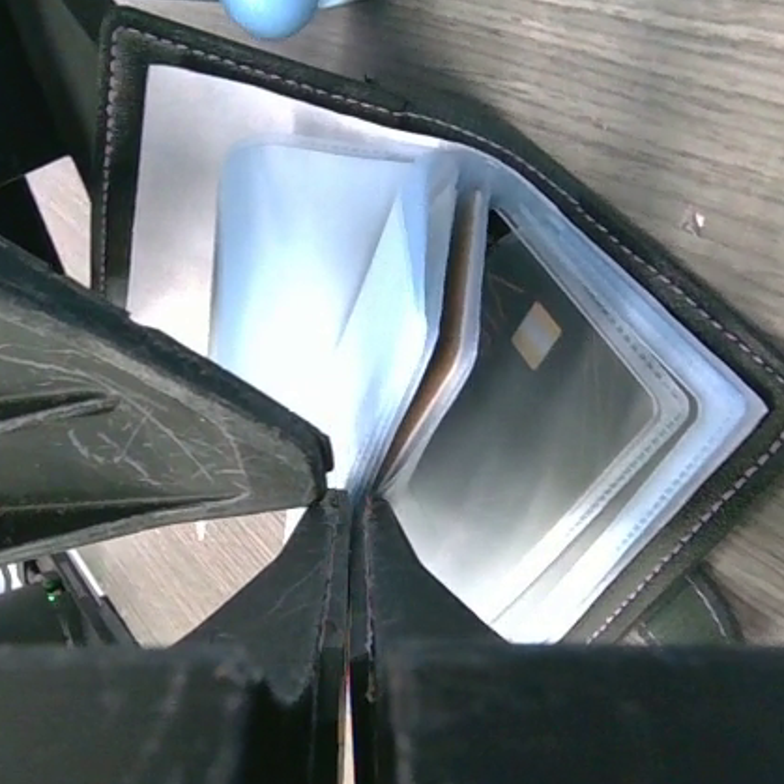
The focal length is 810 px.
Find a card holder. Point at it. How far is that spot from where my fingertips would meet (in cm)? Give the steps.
Where the fingertips would meet: pixel (352, 506), depth ~ 14.9 cm
Card holder: pixel (588, 416), depth ~ 14.7 cm
Ahead = object depth - fingertip depth = 14.7 - 14.9 = -0.2 cm
Right of the fingertips ~ 4.3 cm
Down from the fingertips ~ -1.6 cm
Straight-line distance = sqrt(ahead**2 + right**2 + down**2) = sqrt((-0.2)**2 + 4.3**2 + (-1.6)**2) = 4.6 cm
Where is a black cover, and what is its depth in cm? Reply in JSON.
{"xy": [146, 42], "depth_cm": 16.6}
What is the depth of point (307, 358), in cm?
16.0
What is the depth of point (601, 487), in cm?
14.6
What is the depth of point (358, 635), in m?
0.081
